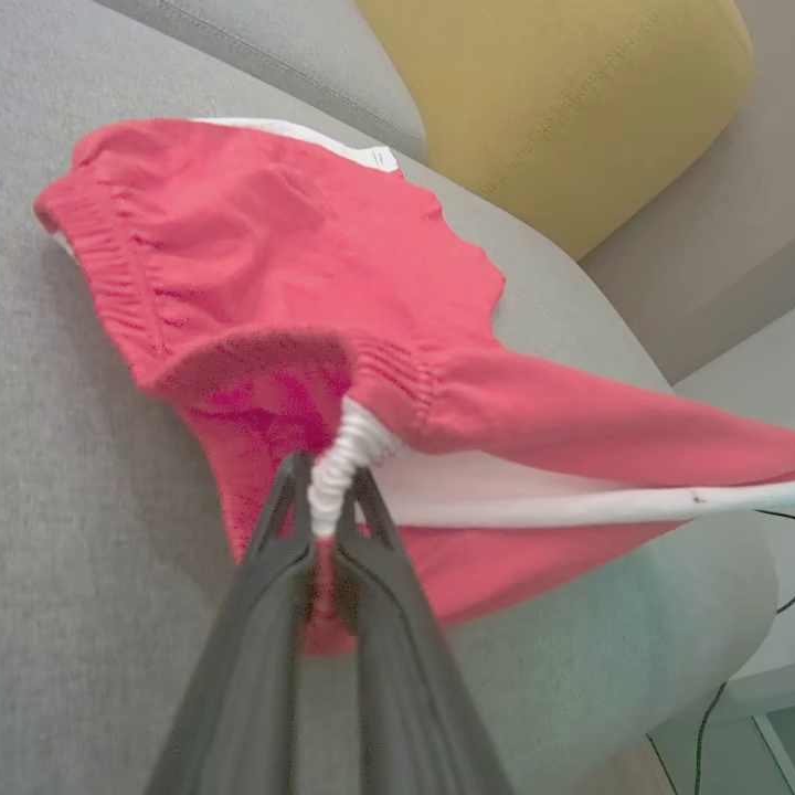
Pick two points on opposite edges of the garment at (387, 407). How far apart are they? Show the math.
Actual span ≈ 20.1 cm
Edges: (43, 192), (620, 553)
Span in pixels = √((620 - 43)² + (553 - 192)²) = 681 px
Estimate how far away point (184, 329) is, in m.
0.163
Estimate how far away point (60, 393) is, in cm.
16.0
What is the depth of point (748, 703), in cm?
72.9
